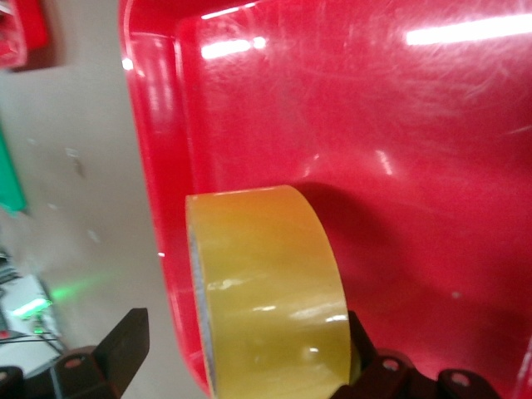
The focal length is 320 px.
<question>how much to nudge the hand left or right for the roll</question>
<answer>Right 10 mm</answer>
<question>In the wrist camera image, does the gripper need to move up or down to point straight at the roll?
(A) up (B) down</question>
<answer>(A)</answer>
